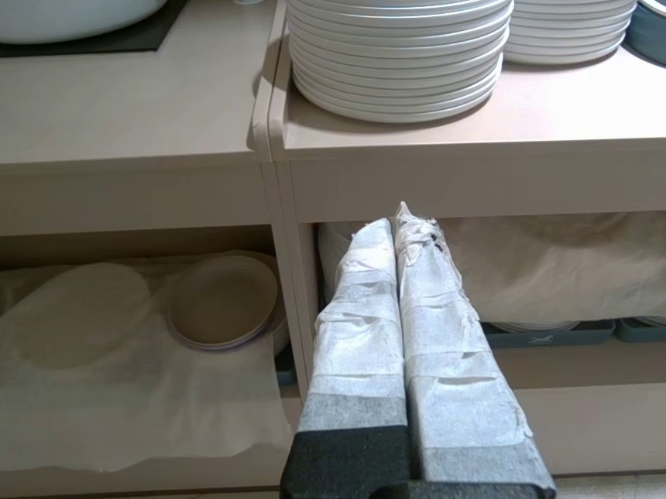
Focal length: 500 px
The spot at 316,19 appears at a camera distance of 18.4 inches.
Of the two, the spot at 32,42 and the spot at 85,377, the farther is the spot at 85,377.
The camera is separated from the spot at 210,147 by 19.7 inches.
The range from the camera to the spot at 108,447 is 35.1 inches.
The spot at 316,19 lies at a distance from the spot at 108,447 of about 31.6 inches.
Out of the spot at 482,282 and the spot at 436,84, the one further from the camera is the spot at 482,282.
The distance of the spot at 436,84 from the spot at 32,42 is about 22.7 inches.
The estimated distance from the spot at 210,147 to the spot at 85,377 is 21.1 inches.
